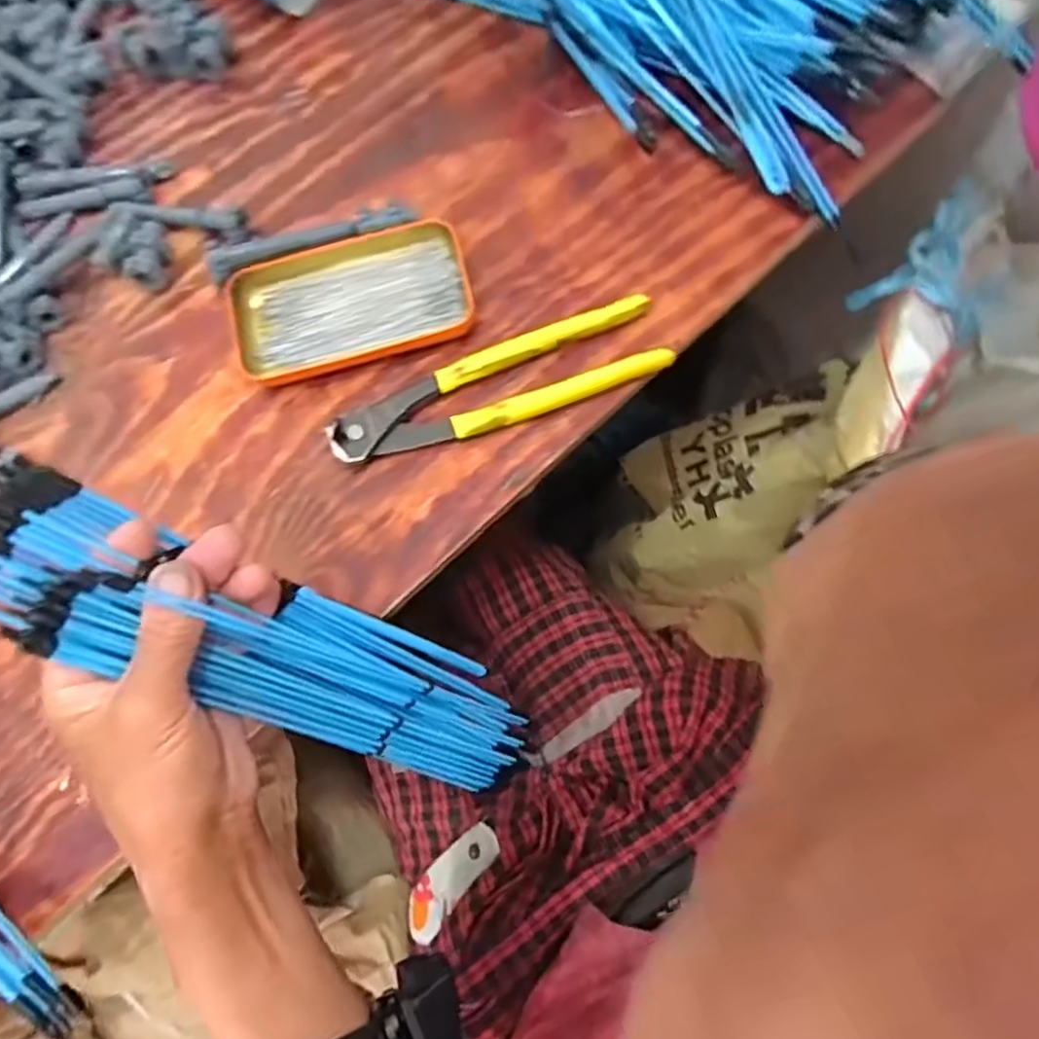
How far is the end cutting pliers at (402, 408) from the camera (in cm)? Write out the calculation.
Edge pixels: (326, 432), (649, 309)
True size across the line of sight: about 20.3 cm
Apparent size = sqrt((649 - 326)^2 + (432 - 309)^2) = 346 px
Focal length: about 680 px
Distance from the camera = focal length * true size / apparent size = 680 * 20.3 / 346 = 39.9 cm
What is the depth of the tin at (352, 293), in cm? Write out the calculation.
Edge pixels: (235, 334), (466, 270)
True size across the line of sight: about 14.4 cm
Apparent size = sqrt((466 - 235)^2 + (334 - 270)^2) = 240 px
Distance from the camera = focal length * true size / apparent size = 680 * 14.4 / 240 = 40.8 cm
